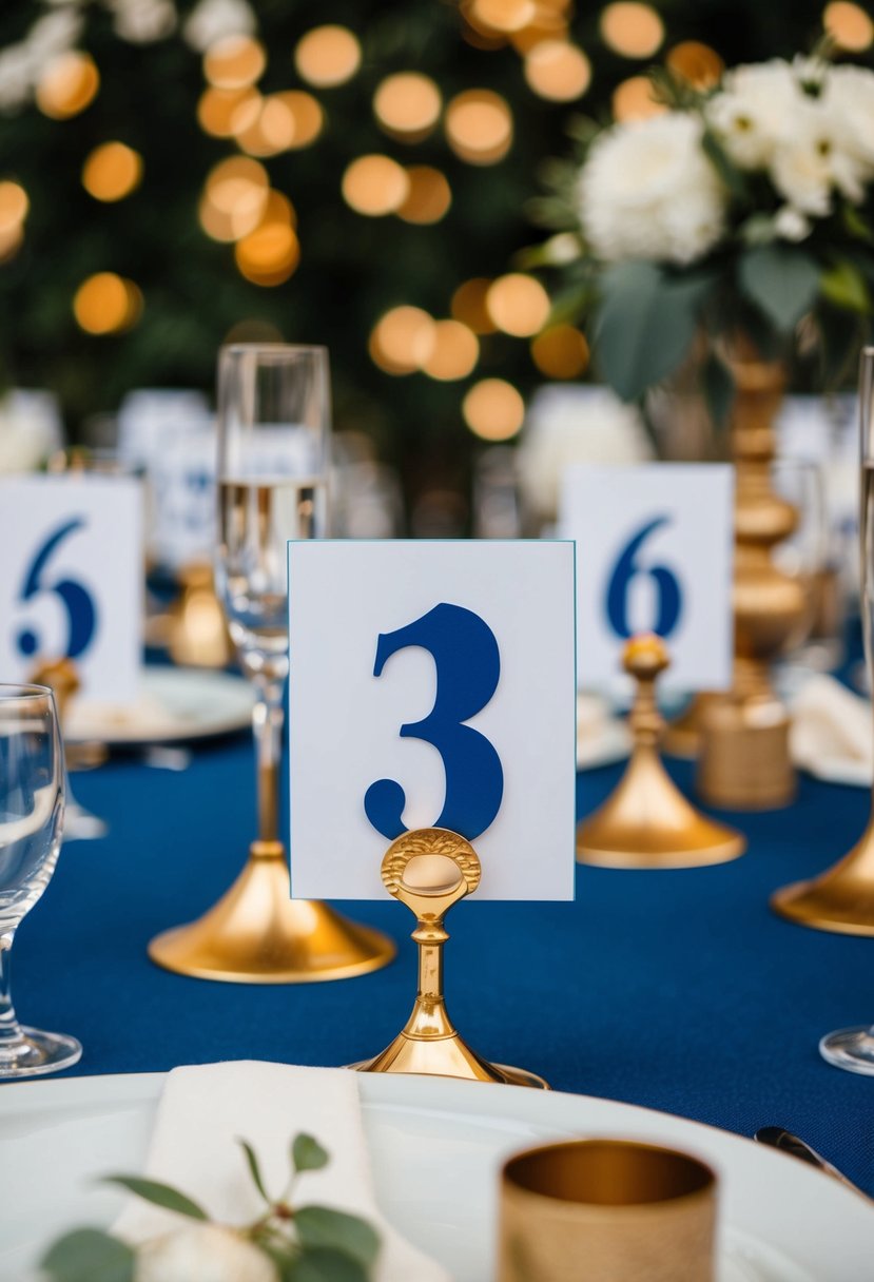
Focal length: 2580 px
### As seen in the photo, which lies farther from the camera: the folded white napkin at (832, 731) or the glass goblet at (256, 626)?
folded white napkin

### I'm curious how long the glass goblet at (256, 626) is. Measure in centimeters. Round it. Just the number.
24

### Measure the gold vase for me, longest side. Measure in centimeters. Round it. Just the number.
22

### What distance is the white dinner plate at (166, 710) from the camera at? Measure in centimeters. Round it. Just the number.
138

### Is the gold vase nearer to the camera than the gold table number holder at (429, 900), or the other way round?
gold table number holder

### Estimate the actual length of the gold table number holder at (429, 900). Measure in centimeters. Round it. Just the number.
8

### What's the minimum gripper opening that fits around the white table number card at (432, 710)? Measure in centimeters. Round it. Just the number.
10

